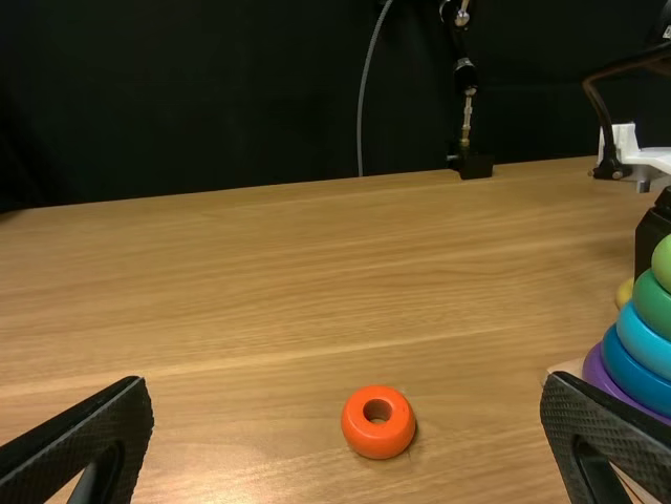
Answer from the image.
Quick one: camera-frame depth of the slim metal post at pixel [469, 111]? About 592 mm.
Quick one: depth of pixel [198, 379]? About 292 mm.
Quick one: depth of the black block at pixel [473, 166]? About 584 mm.
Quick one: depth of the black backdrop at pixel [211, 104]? About 644 mm.
